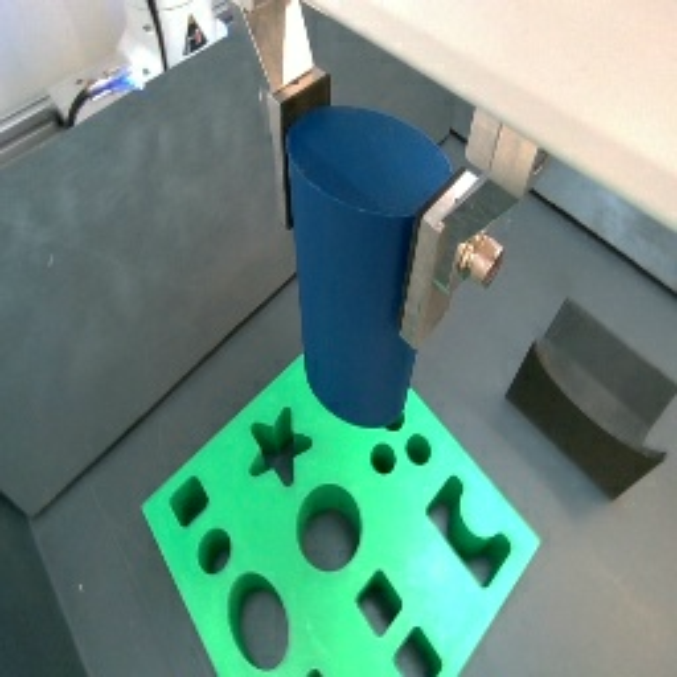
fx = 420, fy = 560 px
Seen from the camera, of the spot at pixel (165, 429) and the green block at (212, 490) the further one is the spot at pixel (165, 429).
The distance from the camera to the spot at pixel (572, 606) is 35.1cm.
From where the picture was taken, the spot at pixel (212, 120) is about 41.7cm away.
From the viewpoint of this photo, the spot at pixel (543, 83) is 6.5cm away.
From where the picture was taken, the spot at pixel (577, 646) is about 33.8cm away.
